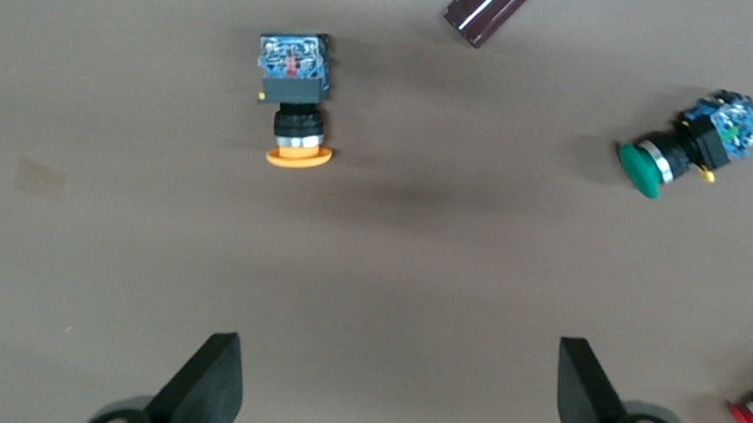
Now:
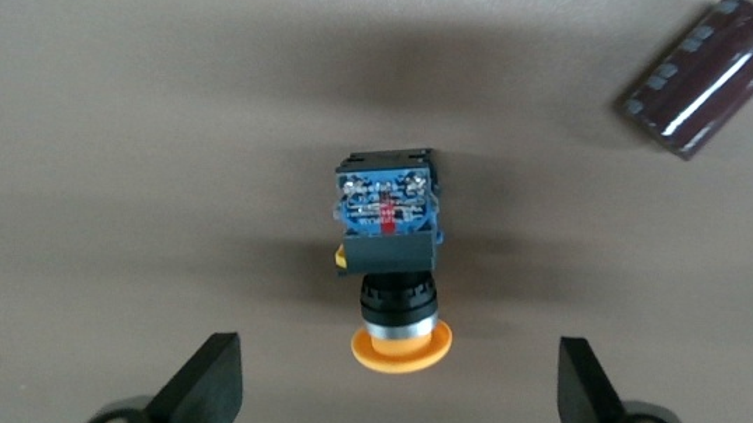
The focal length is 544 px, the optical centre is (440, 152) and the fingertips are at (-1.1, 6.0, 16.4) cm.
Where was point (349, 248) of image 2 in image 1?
[266, 85]
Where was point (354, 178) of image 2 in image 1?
[272, 41]
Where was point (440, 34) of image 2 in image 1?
out of view
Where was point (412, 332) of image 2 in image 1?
[304, 143]
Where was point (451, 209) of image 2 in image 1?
[337, 74]
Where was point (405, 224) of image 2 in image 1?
[301, 72]
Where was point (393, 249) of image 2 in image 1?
[294, 87]
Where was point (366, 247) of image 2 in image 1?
[277, 85]
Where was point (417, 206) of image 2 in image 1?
[310, 61]
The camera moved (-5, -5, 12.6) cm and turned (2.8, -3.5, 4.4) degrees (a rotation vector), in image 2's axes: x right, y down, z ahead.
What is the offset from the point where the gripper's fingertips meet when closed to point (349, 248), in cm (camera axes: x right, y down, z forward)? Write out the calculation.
Match in image 1: (266, 85)
Lens distortion: small
Corrected for the turn = (266, 85) rotated by (-2.8, 3.5, -4.4) degrees = (299, 125)
Parallax in y = 125 - 248 = -123 px
Pixels from centre = 125 - 152 = -27 px
Depth = (focal length * move down - pixels from centre * move ahead) / parallax = (544 * (-5) - (-27) * 12.6) / (-123) = (-2720 - (-340.2)) / (-123) = -2379.8 / (-123) = 19.3 cm
Right of the camera = (x - centre x) * depth / focal length = (349 - 440) * 19.3 / 544 = -3.2 cm
Down from the camera = (y - centre y) * depth / focal length = (248 - 152) * 19.3 / 544 = 3.4 cm
Offset = (right, down, depth) - fingertips = (-3.2, 3.4, 19.3) - (-1.1, 6.0, 16.4) = (-2.1, -2.6, 2.9) cm
Between the fingers? no
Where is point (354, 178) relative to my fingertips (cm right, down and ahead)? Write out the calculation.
Match in image 1: (272, 41)
Lens distortion: small
Corrected for the turn = (272, 41) rotated by (-2.8, 3.5, -4.4) degrees = (302, 82)
Parallax in y = 82 - 178 = -96 px
Pixels from centre = 82 - 152 = -70 px
Depth = (focal length * move down - pixels from centre * move ahead) / parallax = (544 * (-5) - (-70) * 12.6) / (-96) = (-2720 - (-882)) / (-96) = -1838 / (-96) = 19.1 cm
Right of the camera = (x - centre x) * depth / focal length = (354 - 440) * 19.1 / 544 = -3.0 cm
Down from the camera = (y - centre y) * depth / focal length = (178 - 152) * 19.1 / 544 = 0.9 cm
Offset = (right, down, depth) - fingertips = (-3.0, 0.9, 19.1) - (-1.1, 6.0, 16.4) = (-1.9, -5.1, 2.7) cm
Between the fingers? no
